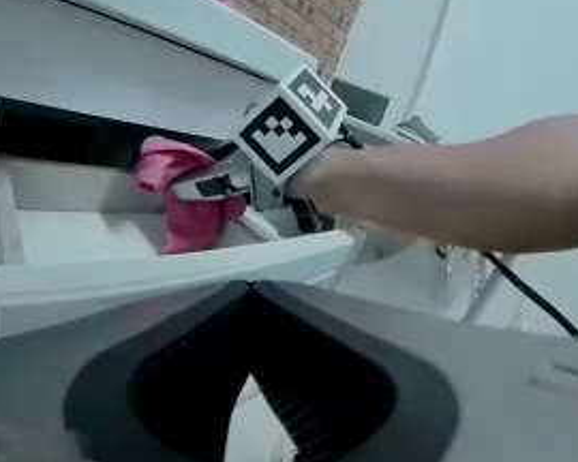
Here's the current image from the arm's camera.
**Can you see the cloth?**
yes

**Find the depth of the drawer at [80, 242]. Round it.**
30 centimetres

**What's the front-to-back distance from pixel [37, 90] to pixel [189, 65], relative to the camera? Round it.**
9 centimetres

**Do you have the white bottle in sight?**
no

